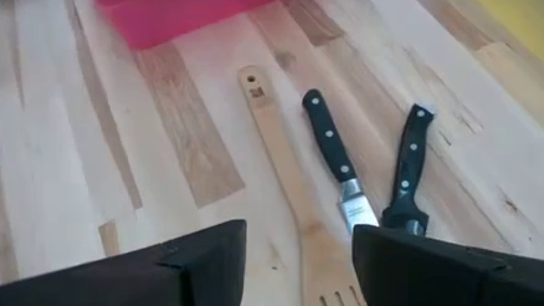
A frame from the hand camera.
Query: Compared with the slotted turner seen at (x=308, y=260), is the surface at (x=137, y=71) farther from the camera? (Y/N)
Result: Y
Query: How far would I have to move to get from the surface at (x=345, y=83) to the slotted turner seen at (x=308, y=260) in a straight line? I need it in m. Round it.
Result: 0.18 m
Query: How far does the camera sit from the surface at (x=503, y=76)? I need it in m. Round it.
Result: 0.40 m
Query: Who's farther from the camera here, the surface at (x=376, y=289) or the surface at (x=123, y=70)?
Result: the surface at (x=123, y=70)
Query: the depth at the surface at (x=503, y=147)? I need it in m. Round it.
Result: 0.36 m
